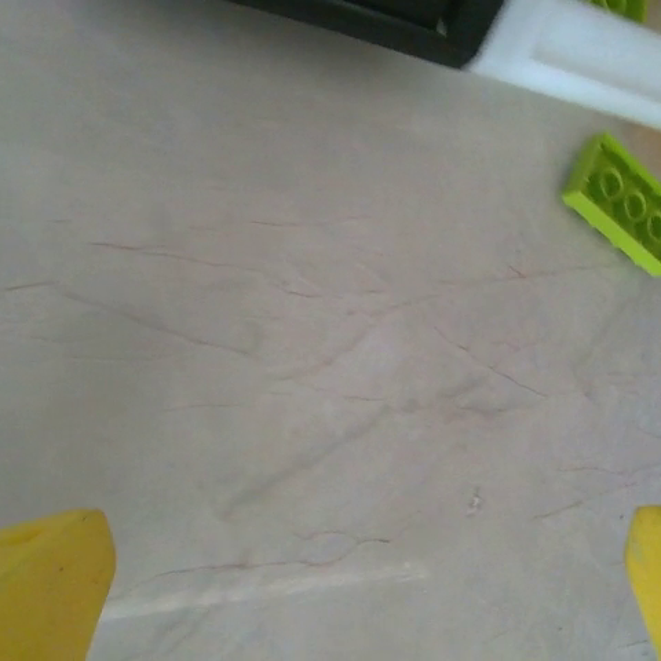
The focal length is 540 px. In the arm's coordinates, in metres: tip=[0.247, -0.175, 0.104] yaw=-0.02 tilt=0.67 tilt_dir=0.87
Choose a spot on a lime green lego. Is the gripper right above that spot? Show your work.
Lime green lego: at (612, 192)
Spot straight below the gripper: (242, 457)
Error right in the picture: about 0.151 m
Error up in the picture: about 0.100 m
Picture right, in the arm's axes = (cos(yaw), sin(yaw)) = (cos(-0.02), sin(-0.02)) = (1.000, -0.020)
Picture up, in the arm's axes = (-sin(yaw), cos(yaw)) = (0.020, 1.000)
Move = error right * picture right + error up * picture up = 0.151 * (1.000, -0.020) + 0.100 * (0.020, 1.000) = (0.153, 0.097) m
Target = tip + move = (0.247, -0.175) + (0.153, 0.097) = (0.400, -0.078) m
Distance to move = sqrt(0.153^2 + 0.097^2) = 0.181 m
Lined up (within 0.02 m)? 0.181 >= 0.02, so no
